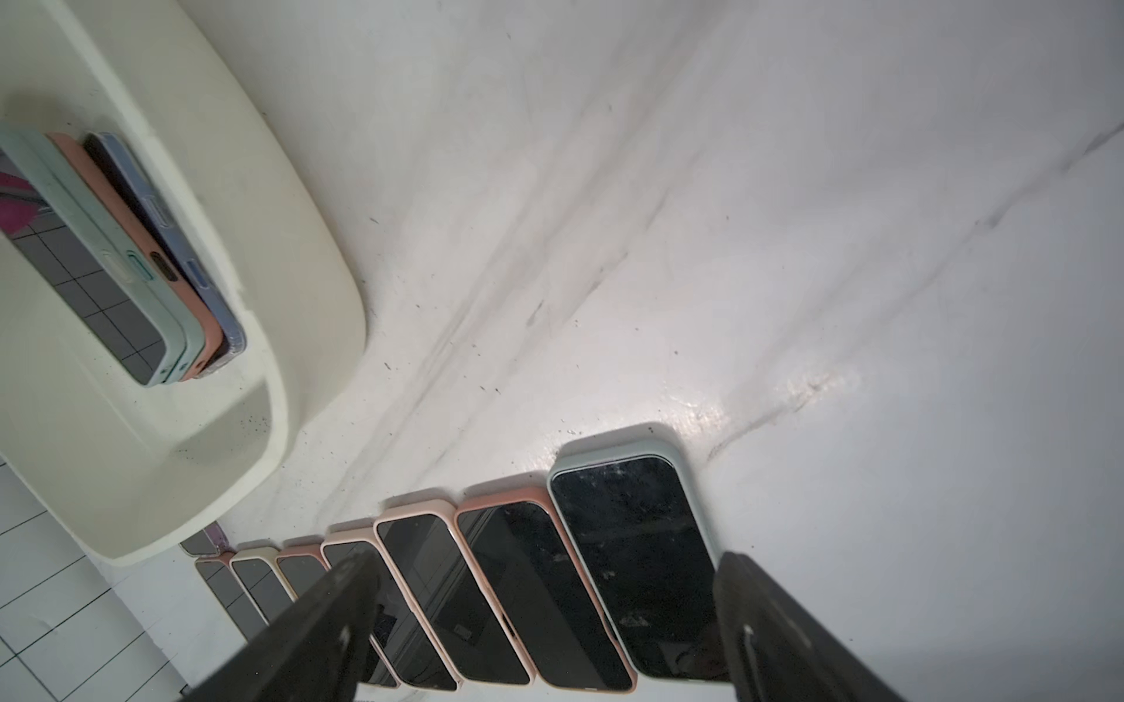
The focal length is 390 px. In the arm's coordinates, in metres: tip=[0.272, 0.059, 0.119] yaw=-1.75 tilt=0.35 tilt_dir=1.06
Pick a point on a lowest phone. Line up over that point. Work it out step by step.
Lowest phone: at (618, 493)
Going straight down, the gripper lands at: (625, 386)
Gap right in the image ~ 0.001 m
Gap up in the image ~ -0.053 m
Image right, in the arm's axes = (cos(yaw), sin(yaw)) = (cos(-1.75), sin(-1.75)) = (-0.178, -0.984)
Image up, in the arm's axes = (-sin(yaw), cos(yaw)) = (0.984, -0.178)
Move = gap right * image right + gap up * image up = 0.001 * (-0.178, -0.984) + (-0.053) * (0.984, -0.178) = (-0.052, 0.008) m
Goal = tip + move = (0.272, 0.059) + (-0.052, 0.008) = (0.220, 0.067) m
Length of the move = sqrt((-0.052)**2 + 0.008**2) = 0.053 m
Lined up before moving (within 0.02 m)? 0.053 >= 0.02, so no
